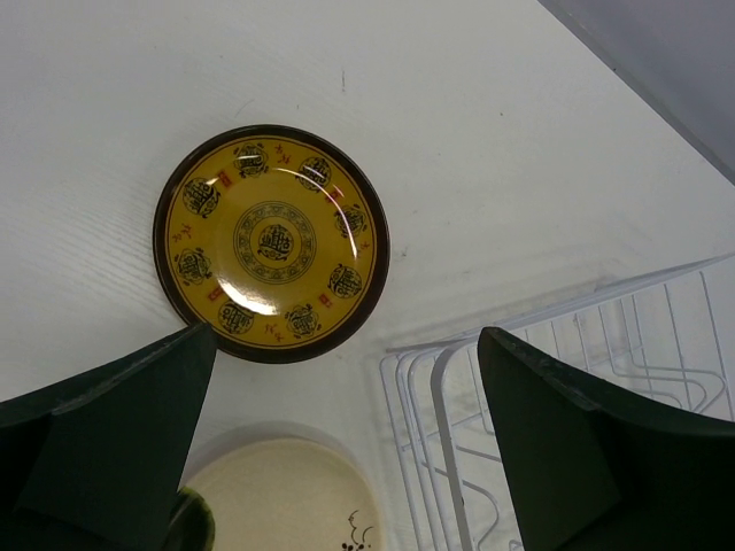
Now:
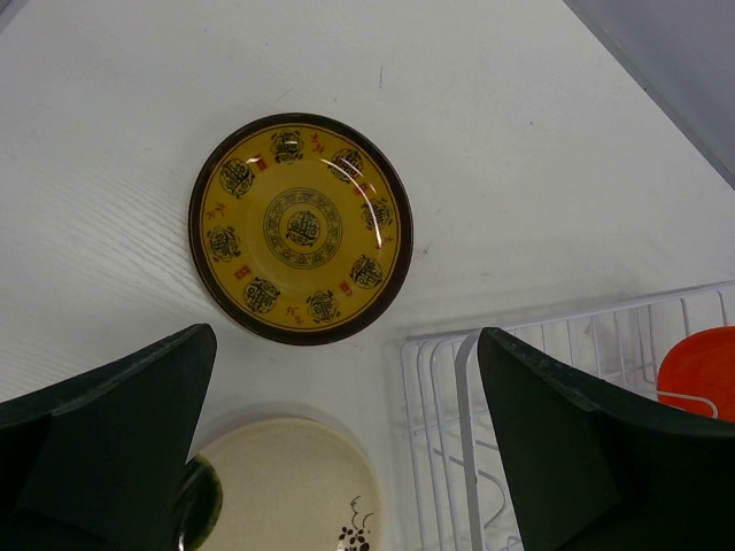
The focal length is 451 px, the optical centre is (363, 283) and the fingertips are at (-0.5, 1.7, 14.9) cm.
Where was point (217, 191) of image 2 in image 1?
[181, 212]
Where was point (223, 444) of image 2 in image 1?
[210, 473]
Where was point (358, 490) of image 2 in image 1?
[355, 505]
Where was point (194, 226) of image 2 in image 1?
[160, 251]
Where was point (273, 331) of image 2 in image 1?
[253, 351]
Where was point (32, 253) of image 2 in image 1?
out of view
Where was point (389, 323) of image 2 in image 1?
[368, 336]
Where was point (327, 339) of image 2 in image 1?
[310, 354]
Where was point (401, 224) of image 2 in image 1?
[376, 229]
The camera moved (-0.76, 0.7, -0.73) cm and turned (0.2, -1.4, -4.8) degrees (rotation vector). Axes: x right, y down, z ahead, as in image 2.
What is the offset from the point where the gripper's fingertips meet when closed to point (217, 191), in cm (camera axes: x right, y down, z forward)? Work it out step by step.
In image 1: (181, 212)
Lens distortion: small
Corrected for the turn = (181, 212) rotated by (-0.2, 1.4, 4.8) degrees = (200, 200)
Shift in x = 200 - 217 = -17 px
Pixels from centre = 200 - 363 = -163 px
Depth = (focal length × move right - pixels from centre × move ahead) / shift = (451 × (-0.76) - (-163) × (-0.73)) / (-17) = (-342.76 - 118.99) / (-17) = -461.75 / (-17) = 27.2 cm
Right of the camera = (x - centre x) × depth / focal length = (217 - 363) × 27.2 / 451 = -8.8 cm
Down from the camera = (y - centre y) × depth / focal length = (191 - 283) × 27.2 / 451 = -5.5 cm
Offset = (right, down, depth) - fingertips = (-8.8, -5.5, 27.2) - (-0.5, 1.7, 14.9) = (-8.3, -7.2, 12.3) cm
Between the fingers? no
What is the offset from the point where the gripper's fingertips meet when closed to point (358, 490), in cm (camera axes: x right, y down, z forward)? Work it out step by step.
In image 1: (355, 505)
Lens distortion: small
Corrected for the turn = (355, 505) rotated by (-0.2, 1.4, 4.8) degrees = (347, 506)
Shift in y = 506 - 490 = 16 px
Pixels from centre = 506 - 283 = 223 px
Depth = (focal length × move down - pixels from centre × move ahead) / shift = (451 × 0.7 - 223 × (-0.73)) / 16 = (315.7 - (-162.79)) / 16 = 478.49 / 16 = 29.9 cm
Right of the camera ≈ -0.3 cm
Down from the camera ≈ 13.9 cm
Offset = (right, down, depth) - fingertips = (-0.3, 13.9, 29.9) - (-0.5, 1.7, 14.9) = (0.2, 12.2, 15.0) cm
Between the fingers? no
